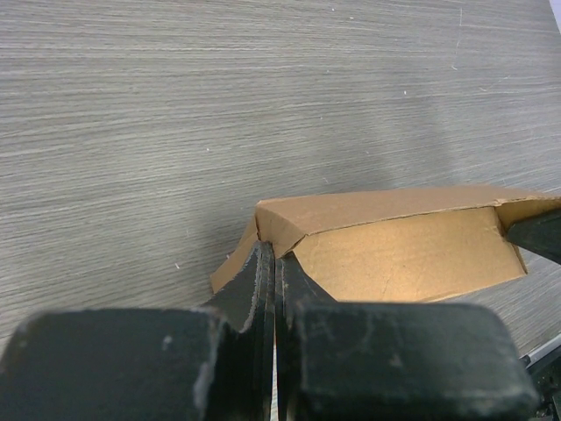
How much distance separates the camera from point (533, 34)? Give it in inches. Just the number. 19.1
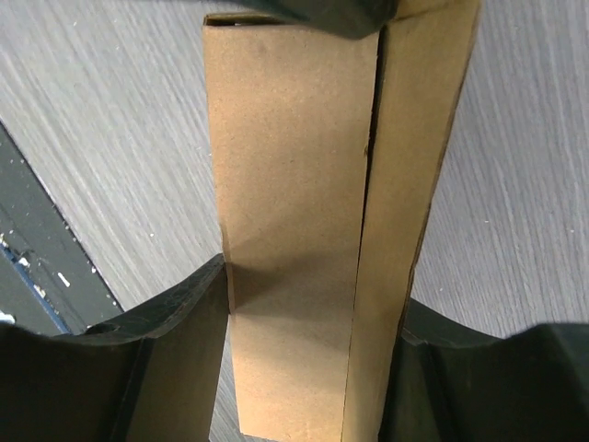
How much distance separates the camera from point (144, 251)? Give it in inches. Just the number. 10.2
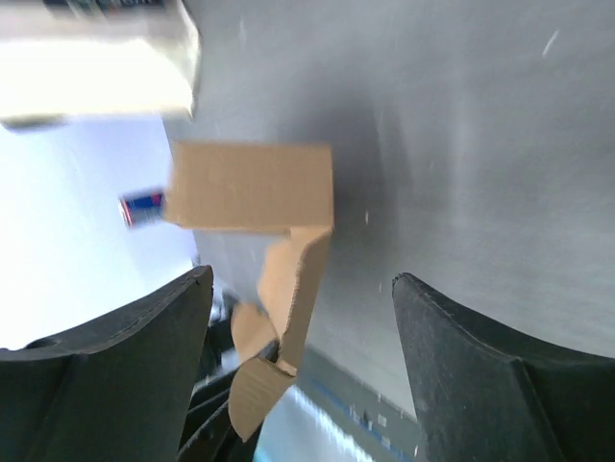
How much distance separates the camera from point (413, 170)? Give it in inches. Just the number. 10.1
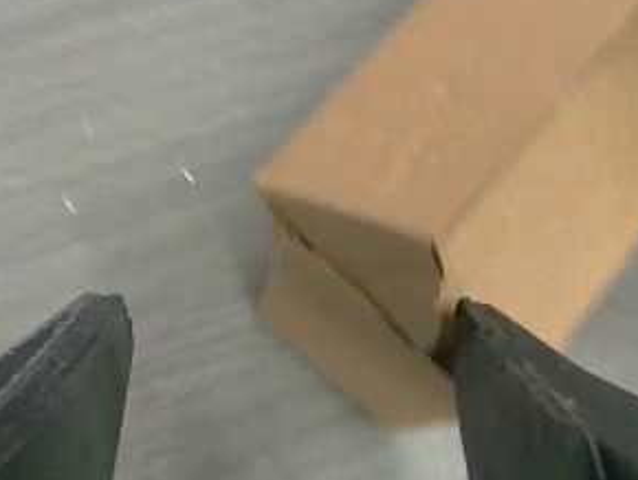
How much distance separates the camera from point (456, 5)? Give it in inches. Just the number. 6.5
